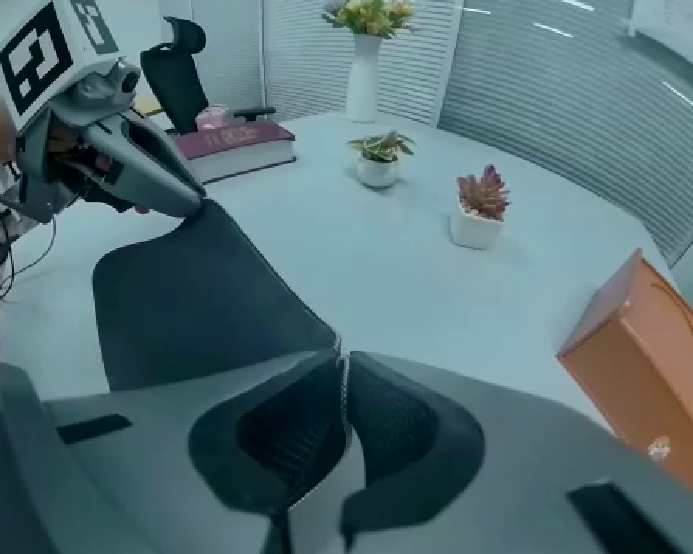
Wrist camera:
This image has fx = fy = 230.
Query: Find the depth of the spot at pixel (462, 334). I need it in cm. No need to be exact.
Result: 18
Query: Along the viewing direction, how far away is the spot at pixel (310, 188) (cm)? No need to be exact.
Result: 31
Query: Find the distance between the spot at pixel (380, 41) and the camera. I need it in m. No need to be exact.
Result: 0.41
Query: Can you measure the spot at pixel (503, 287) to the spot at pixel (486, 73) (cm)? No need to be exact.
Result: 80
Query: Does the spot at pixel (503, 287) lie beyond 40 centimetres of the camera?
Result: no
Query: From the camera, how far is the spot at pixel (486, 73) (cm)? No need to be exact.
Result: 52
